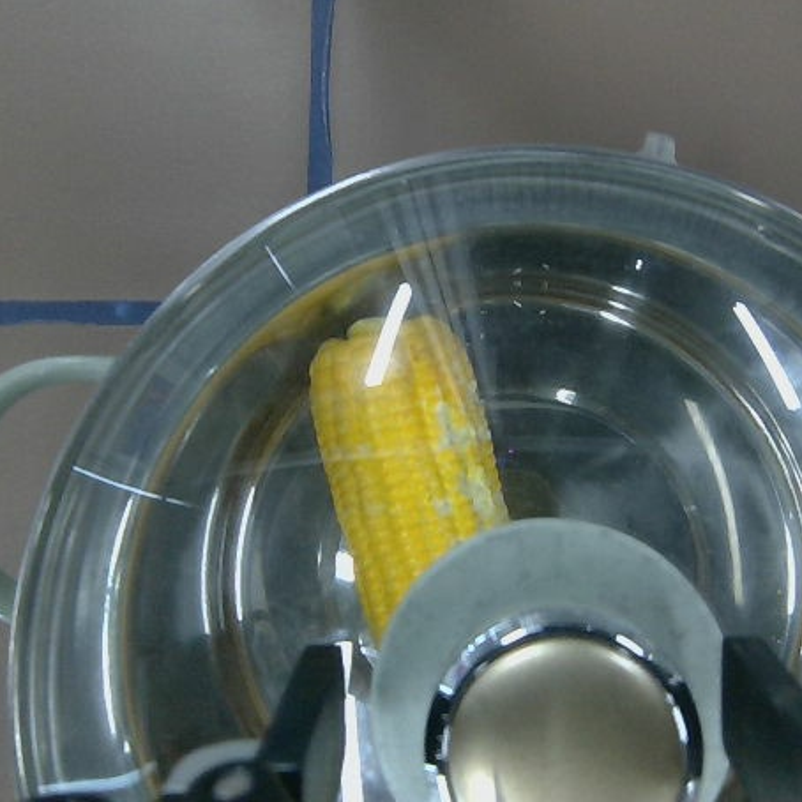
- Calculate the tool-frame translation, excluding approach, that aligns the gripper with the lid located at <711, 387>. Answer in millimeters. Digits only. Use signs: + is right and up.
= 65, 43
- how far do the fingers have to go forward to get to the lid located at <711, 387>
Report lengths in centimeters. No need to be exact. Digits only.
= 11
